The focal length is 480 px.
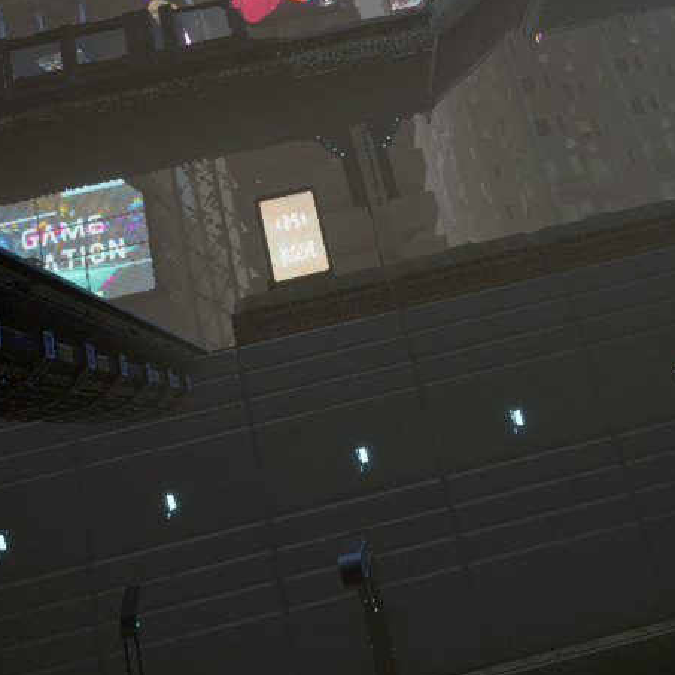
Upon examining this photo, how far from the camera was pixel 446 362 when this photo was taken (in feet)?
53.7

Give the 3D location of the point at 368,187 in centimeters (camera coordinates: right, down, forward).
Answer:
(150, -667, 2137)

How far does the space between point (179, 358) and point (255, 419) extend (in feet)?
10.5

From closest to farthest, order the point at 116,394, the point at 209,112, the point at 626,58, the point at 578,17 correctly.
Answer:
the point at 116,394 < the point at 209,112 < the point at 578,17 < the point at 626,58

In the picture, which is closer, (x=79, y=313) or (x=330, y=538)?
(x=79, y=313)

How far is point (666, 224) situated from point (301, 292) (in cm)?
1404

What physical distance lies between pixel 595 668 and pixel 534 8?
28.6 metres

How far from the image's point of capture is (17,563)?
55.0 ft

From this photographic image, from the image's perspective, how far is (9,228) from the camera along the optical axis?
31331 millimetres

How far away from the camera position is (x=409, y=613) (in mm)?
15041

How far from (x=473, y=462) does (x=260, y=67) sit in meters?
17.9

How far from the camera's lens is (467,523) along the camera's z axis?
15199 millimetres

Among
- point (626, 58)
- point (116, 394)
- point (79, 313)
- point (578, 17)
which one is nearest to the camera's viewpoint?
point (79, 313)

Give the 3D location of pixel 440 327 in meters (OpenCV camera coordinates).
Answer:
(3.73, -0.36, 16.74)

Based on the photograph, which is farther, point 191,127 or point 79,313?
point 191,127

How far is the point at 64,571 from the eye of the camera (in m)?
16.4

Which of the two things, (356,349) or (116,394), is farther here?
(356,349)

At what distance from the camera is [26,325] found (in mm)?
9858

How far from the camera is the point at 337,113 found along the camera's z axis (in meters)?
23.0

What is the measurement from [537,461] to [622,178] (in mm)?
22756

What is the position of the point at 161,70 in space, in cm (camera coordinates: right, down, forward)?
(-697, -1076, 2043)

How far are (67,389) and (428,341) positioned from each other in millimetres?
10693

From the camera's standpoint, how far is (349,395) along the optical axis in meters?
16.5
